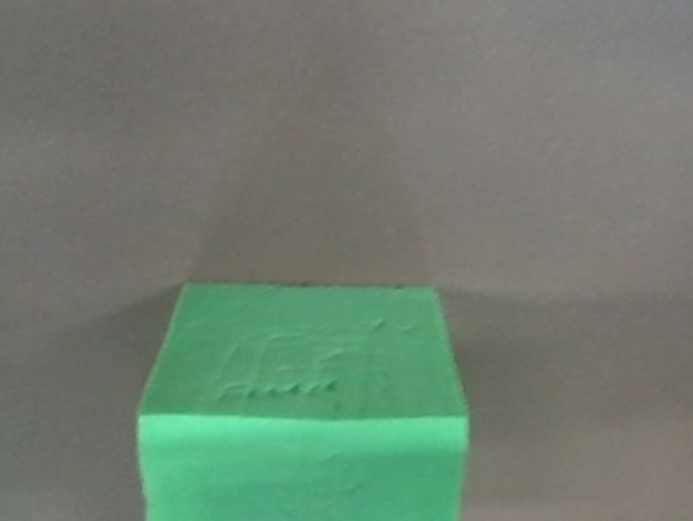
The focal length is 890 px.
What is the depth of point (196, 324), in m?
0.193
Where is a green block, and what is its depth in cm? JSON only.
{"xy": [301, 421], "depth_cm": 16.2}
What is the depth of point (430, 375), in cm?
18.0
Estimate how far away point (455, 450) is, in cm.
16.4
